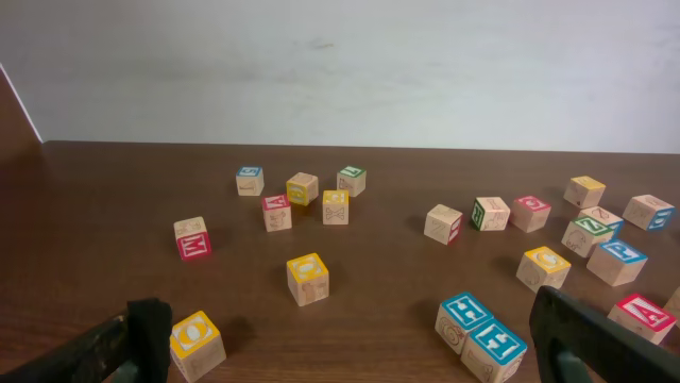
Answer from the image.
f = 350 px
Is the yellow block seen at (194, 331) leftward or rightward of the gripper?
Hmm, left.

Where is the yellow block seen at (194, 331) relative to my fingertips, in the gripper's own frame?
You'd move 10.7cm left, 13.1cm down and 11.1cm forward.

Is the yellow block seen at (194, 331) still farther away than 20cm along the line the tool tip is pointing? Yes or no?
No

